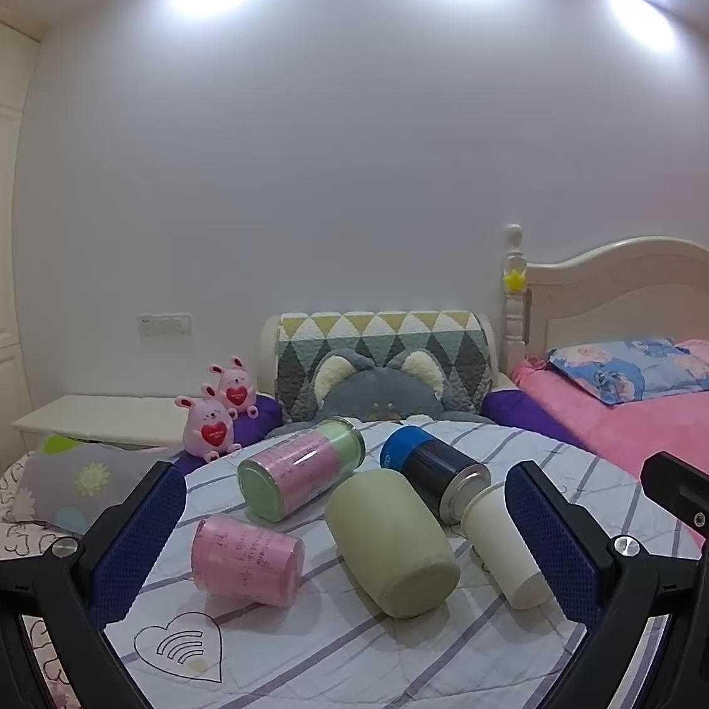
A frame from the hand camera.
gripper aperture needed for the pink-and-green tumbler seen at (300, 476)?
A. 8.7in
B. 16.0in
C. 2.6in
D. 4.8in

C

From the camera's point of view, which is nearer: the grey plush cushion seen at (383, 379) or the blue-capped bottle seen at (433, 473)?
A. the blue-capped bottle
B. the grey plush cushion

A

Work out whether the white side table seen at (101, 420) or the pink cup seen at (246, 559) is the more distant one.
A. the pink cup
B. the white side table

B

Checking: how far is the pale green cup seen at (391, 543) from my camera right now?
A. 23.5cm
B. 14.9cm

A

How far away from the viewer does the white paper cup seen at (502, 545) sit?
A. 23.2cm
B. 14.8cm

A

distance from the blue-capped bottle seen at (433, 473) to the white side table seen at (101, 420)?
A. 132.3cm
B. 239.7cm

A

